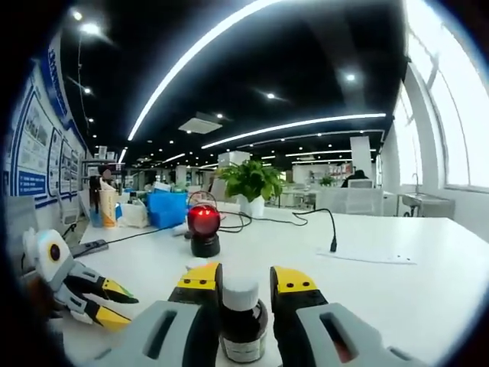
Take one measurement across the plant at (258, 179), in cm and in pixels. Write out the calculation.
Real span ≈ 27.6 cm
Edges: (227, 184), (279, 177)
Apparent span = sqrt((279 - 227)^2 + (184 - 177)^2) = 52 px
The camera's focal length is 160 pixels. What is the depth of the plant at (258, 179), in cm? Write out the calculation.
Depth = focal length * real span / apparent span = 160 * 27.6 / 52 = 84.9 cm
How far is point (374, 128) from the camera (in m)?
3.611
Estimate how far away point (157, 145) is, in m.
5.242
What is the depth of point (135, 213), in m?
0.567
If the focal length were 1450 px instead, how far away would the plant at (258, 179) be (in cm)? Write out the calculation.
Depth = focal length * real span / apparent span = 1450 * 27.6 / 52 = 769.6 cm
